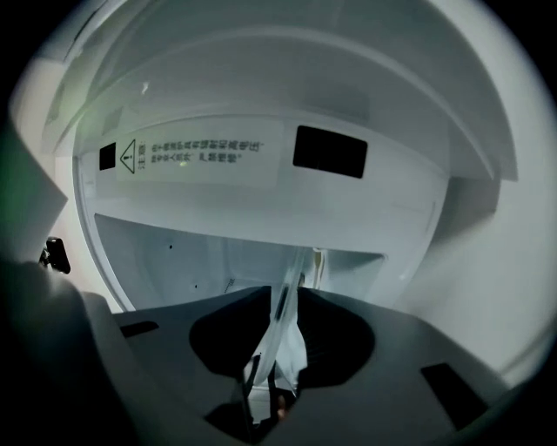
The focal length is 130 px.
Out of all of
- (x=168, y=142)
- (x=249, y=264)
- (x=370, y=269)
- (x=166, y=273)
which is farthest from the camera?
(x=249, y=264)

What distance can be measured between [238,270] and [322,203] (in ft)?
1.253

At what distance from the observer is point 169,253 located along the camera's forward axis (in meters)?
0.152

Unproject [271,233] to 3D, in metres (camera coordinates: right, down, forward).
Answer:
(-0.003, 0.004, 0.041)

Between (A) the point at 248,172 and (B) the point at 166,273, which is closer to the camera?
(A) the point at 248,172

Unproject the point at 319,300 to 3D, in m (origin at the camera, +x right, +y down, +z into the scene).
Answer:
(0.025, 0.050, 0.073)

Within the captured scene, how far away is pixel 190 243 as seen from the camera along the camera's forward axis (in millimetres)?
200

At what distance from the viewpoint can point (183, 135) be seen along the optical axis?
2.9 centimetres

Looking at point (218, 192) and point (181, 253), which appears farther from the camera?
point (181, 253)

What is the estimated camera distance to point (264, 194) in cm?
3.7

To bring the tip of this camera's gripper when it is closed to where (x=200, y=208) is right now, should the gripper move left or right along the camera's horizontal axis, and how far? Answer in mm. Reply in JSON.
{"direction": "left", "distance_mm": 18}

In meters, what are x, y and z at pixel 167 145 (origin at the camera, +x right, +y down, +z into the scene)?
(-0.034, -0.023, 0.029)

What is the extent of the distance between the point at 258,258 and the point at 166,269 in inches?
8.93

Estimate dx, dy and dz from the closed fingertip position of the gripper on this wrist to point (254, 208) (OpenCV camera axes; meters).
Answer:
(-0.001, -0.057, -0.068)

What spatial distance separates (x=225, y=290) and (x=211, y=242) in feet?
0.515

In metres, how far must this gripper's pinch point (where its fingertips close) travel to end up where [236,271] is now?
0.301

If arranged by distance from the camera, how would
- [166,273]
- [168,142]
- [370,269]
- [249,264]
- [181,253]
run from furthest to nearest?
[249,264] > [181,253] > [166,273] > [370,269] > [168,142]

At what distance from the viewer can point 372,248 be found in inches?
1.76

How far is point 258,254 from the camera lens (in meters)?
0.343

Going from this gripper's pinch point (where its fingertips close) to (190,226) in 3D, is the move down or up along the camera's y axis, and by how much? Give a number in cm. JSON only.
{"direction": "up", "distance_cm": 5.1}

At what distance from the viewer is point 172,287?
6.05 inches

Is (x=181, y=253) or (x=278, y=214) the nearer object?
(x=278, y=214)

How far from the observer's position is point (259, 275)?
1.199ft

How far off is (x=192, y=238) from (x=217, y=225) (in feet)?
0.711

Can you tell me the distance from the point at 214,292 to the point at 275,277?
169mm

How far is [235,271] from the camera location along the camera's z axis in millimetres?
364
